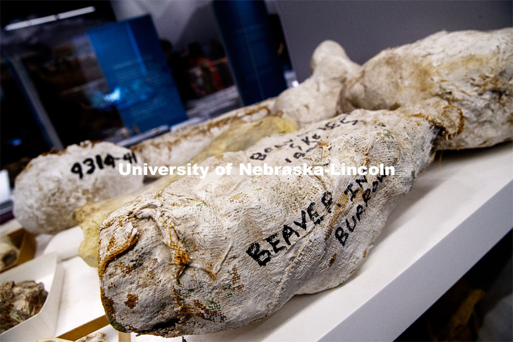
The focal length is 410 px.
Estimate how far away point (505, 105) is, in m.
1.653
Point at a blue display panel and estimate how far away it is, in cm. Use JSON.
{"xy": [137, 73], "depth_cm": 201.7}
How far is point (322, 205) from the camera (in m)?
1.209
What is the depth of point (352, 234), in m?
1.292
